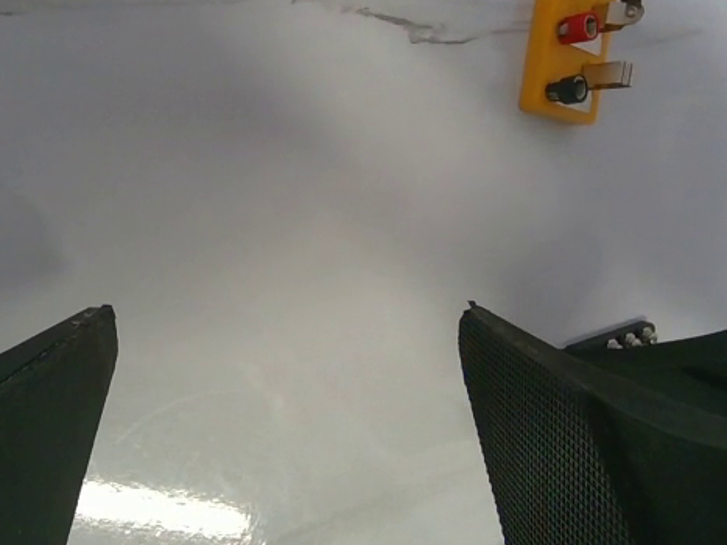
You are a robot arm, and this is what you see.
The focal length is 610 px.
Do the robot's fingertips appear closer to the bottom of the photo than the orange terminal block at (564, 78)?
yes
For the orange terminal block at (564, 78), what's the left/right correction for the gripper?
right 11.3 cm
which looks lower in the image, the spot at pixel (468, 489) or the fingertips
the spot at pixel (468, 489)
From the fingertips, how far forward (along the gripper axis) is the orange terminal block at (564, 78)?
11.5 cm
